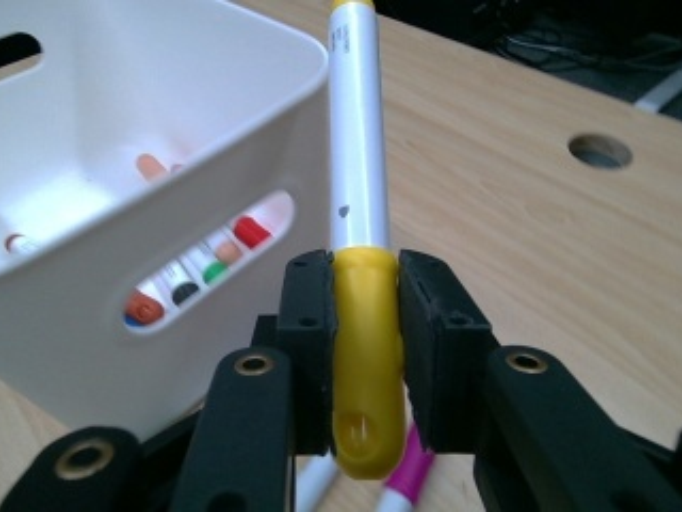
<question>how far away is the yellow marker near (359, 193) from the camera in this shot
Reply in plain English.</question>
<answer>Roughly 10.4cm.</answer>
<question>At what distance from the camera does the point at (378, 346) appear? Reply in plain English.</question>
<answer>It's 9.0cm away.</answer>
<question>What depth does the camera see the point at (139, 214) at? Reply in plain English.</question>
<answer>Somewhere near 14.1cm.</answer>
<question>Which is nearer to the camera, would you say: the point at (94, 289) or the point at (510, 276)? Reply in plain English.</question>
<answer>Should be the point at (94, 289).</answer>
